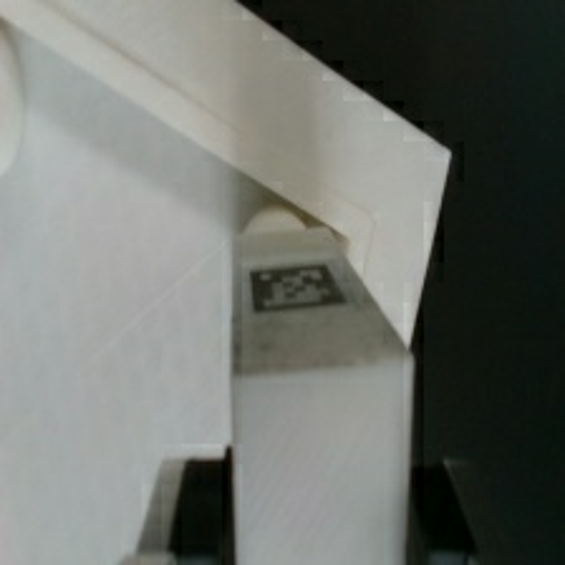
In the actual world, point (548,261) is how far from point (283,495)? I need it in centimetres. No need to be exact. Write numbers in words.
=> fifteen centimetres
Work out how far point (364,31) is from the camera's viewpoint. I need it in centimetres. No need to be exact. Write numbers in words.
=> fifteen centimetres
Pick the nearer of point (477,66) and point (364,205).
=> point (364,205)
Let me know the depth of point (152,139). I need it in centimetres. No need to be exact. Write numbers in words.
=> fifteen centimetres
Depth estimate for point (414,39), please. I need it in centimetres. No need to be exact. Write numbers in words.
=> sixteen centimetres
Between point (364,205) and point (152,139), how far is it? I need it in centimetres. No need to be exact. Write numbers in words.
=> eight centimetres
